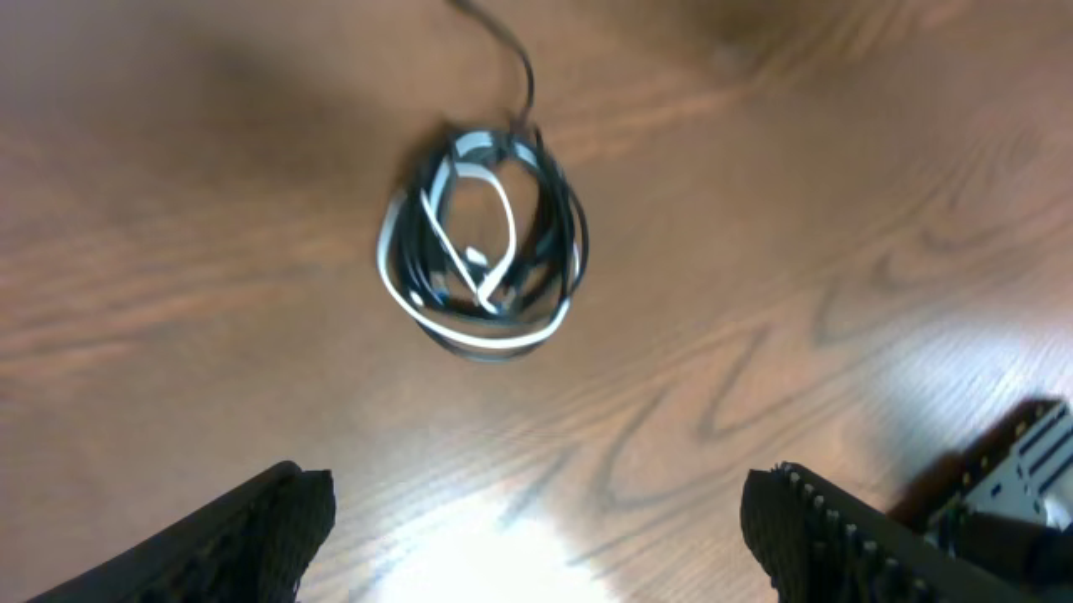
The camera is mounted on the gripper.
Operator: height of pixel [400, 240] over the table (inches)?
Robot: About 0.7 inches.
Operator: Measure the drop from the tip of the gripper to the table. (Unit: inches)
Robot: About 10.6 inches.
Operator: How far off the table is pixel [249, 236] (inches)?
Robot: About 0.0 inches.
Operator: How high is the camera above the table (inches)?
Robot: About 14.4 inches.
